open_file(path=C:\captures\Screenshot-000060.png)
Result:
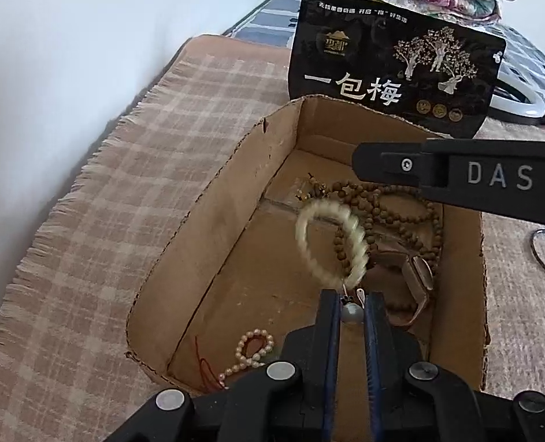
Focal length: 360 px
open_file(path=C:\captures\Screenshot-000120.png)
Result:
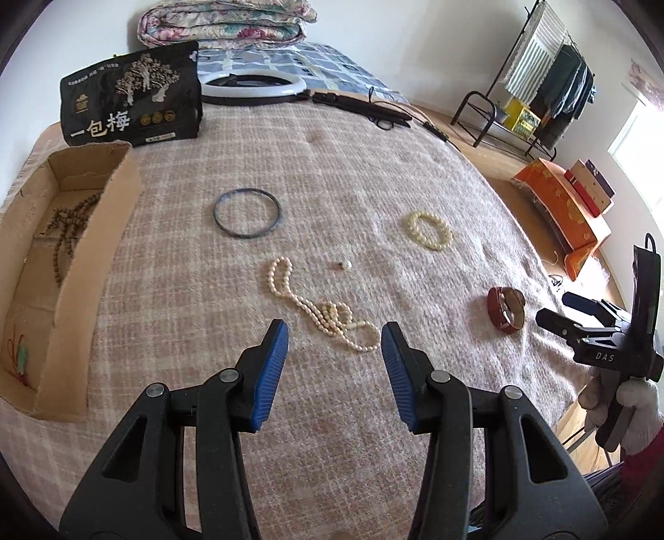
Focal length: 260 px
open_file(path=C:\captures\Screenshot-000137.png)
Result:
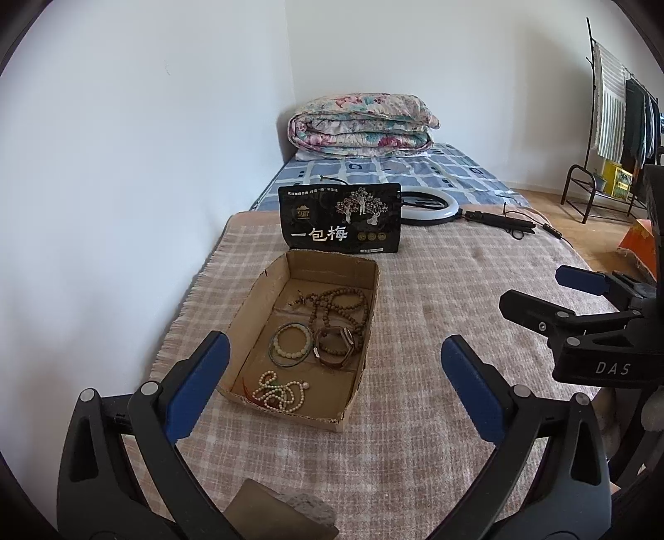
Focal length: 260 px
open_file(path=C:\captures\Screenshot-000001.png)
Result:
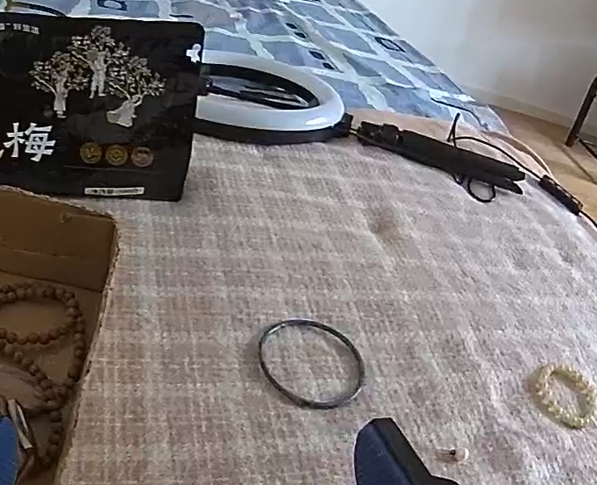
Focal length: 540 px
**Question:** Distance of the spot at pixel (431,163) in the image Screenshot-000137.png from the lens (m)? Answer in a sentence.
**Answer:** The z-distance from the camera to the spot at pixel (431,163) in the image Screenshot-000137.png is 1.08 meters.

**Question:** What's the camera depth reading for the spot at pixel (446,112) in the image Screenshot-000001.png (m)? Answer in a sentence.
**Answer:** Measured from the camera, the spot at pixel (446,112) in the image Screenshot-000001.png is 0.84 meters away.

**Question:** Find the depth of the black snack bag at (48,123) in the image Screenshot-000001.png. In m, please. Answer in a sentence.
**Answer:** The range from the camera to the black snack bag at (48,123) in the image Screenshot-000001.png is 0.37 meters.

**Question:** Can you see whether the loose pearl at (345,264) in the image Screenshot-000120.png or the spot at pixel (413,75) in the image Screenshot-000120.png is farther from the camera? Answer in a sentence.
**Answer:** As for the loose pearl at (345,264) in the image Screenshot-000120.png and the spot at pixel (413,75) in the image Screenshot-000120.png, the farther away is the spot at pixel (413,75) in the image Screenshot-000120.png.

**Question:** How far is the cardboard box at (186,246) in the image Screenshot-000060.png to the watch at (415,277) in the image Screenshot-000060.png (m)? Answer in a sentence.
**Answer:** The cardboard box at (186,246) in the image Screenshot-000060.png and the watch at (415,277) in the image Screenshot-000060.png sit about 0.15 meters from each other.

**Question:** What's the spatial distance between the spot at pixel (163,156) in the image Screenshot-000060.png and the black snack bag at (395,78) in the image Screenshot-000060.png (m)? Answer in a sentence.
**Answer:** The spot at pixel (163,156) in the image Screenshot-000060.png and the black snack bag at (395,78) in the image Screenshot-000060.png sit about 0.26 meters from each other.

